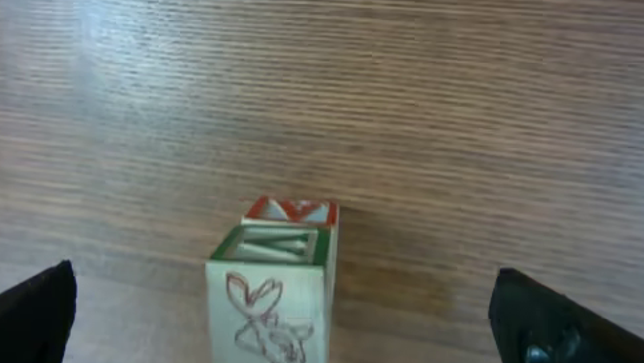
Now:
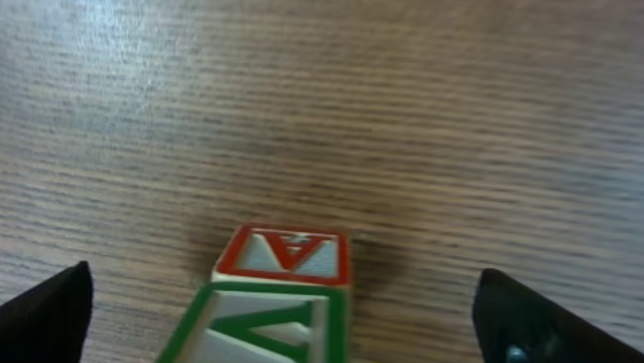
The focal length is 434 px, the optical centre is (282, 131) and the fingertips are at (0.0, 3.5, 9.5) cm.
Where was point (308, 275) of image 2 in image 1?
[307, 221]
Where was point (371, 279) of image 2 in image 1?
[357, 237]
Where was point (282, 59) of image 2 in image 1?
[291, 75]
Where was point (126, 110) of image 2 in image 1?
[177, 112]
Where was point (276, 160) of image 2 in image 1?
[286, 148]
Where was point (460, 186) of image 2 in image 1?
[417, 167]
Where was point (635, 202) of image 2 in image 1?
[545, 178]
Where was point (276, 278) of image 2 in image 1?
[285, 222]
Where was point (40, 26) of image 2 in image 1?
[118, 51]
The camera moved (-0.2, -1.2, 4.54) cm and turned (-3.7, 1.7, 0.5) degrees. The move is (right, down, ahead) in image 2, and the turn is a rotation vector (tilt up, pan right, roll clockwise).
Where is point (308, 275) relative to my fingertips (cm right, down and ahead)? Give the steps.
Same point in image 1: (307, 221)
Lens distortion: small
Corrected for the turn = (307, 221) rotated by (3.7, -1.7, -0.5) degrees = (295, 192)
Shift in y = 192 - 275 = -83 px
Pixels from centre = 192 - 131 = 61 px
Depth = (focal length × move down - pixels from centre × move ahead) / shift = (434 × (-1.2) - 61 × 4.54) / (-83) = (-520.8 - 276.94) / (-83) = -797.74 / (-83) = 9.6 cm
Right of the camera = (x - centre x) × depth / focal length = (308 - 282) × 9.6 / 434 = 0.6 cm
Down from the camera = (y - centre y) × depth / focal length = (275 - 131) × 9.6 / 434 = 3.2 cm
From the fingertips = (right, down, depth) - fingertips = (0.6, 3.2, 9.6) - (0.0, 3.5, 9.5) = (0.6, -0.3, 0.1) cm
Between the fingers? yes
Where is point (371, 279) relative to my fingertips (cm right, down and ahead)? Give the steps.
Same point in image 1: (357, 237)
Lens distortion: small
Corrected for the turn = (357, 237) rotated by (3.7, -1.7, -0.5) degrees = (344, 207)
Shift in y = 207 - 279 = -72 px
Pixels from centre = 207 - 131 = 76 px
Depth = (focal length × move down - pixels from centre × move ahead) / shift = (434 × (-1.2) - 76 × 4.54) / (-72) = (-520.8 - 345.04) / (-72) = -865.84 / (-72) = 12.0 cm
Right of the camera = (x - centre x) × depth / focal length = (371 - 282) × 12.0 / 434 = 2.5 cm
Down from the camera = (y - centre y) × depth / focal length = (279 - 131) × 12.0 / 434 = 4.1 cm
From the fingertips = (right, down, depth) - fingertips = (2.5, 4.1, 12.0) - (0.0, 3.5, 9.5) = (2.5, 0.6, 2.5) cm
Between the fingers? no
